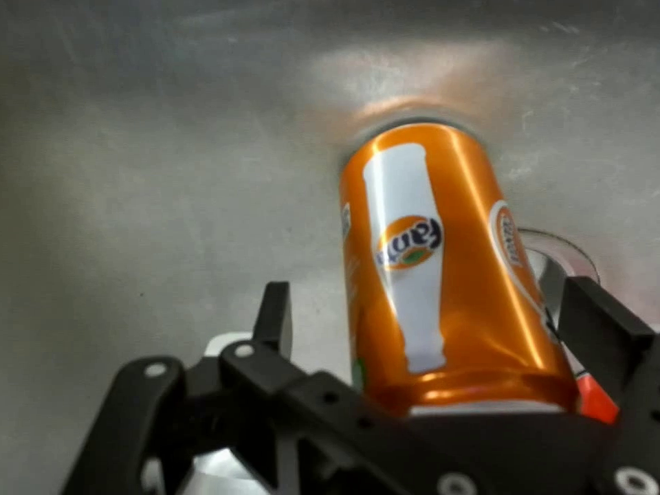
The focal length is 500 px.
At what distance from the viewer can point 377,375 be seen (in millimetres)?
128

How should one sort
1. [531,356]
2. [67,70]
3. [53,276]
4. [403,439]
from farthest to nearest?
[53,276] → [67,70] → [531,356] → [403,439]

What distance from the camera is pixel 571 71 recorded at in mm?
159

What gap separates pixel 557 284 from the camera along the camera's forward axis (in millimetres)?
242

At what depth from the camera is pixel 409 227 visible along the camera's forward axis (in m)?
0.142

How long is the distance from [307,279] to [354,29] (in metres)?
0.116

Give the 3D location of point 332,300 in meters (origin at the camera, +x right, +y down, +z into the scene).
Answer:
(0.001, 0.026, 0.243)

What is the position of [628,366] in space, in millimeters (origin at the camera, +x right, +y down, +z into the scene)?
(73, 29, 123)

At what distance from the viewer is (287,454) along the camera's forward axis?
9.7cm

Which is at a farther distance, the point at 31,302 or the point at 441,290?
the point at 31,302

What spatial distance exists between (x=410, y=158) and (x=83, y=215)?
0.386ft

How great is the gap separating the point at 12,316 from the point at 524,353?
5.79 inches

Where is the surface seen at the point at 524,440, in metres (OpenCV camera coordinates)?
(0.033, 0.033, 0.087)

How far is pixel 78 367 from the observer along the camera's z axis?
0.629 ft

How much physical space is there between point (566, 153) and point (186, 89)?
13.5 centimetres

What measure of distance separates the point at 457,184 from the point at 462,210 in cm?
1.0

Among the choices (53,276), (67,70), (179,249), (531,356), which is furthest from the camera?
(179,249)

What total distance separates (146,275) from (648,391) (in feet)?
0.603

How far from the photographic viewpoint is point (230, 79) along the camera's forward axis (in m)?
0.158

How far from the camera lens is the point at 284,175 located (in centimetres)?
18.7

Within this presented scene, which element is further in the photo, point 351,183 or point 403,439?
point 351,183

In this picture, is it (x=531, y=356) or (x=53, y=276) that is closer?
(x=531, y=356)

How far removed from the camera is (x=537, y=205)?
7.94 inches
